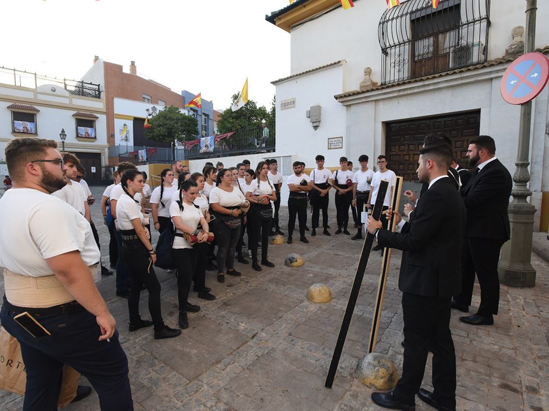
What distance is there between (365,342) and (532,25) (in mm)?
5017

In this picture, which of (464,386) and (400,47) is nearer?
(464,386)

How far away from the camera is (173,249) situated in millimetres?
3604

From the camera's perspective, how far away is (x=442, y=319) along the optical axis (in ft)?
7.46

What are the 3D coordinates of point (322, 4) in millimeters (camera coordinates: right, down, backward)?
(1779, -7452, -11602)

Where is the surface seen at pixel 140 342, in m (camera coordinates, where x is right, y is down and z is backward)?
(-1.44, 1.47, -3.29)

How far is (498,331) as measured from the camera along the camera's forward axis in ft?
11.4

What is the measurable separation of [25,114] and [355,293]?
35754 mm

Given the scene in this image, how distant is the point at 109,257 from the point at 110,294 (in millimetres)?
2079

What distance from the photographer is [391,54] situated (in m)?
10.4

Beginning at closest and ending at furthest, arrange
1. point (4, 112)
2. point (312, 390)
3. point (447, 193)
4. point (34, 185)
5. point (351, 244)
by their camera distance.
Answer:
point (34, 185)
point (447, 193)
point (312, 390)
point (351, 244)
point (4, 112)

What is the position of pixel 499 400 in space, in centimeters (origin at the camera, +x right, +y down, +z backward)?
(173, 151, -246)

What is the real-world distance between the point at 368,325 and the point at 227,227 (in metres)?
2.47

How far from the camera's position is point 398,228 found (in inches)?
120

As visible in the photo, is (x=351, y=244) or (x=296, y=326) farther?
(x=351, y=244)

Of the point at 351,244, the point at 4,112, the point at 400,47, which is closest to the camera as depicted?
the point at 351,244

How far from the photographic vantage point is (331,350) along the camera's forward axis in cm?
313

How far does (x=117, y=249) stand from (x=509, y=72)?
22.7 feet

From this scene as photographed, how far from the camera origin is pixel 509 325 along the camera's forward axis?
11.8 ft

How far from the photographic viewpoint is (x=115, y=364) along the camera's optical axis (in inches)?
70.0

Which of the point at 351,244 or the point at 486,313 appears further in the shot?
the point at 351,244

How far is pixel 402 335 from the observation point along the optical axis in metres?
3.41

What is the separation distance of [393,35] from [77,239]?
11.6m
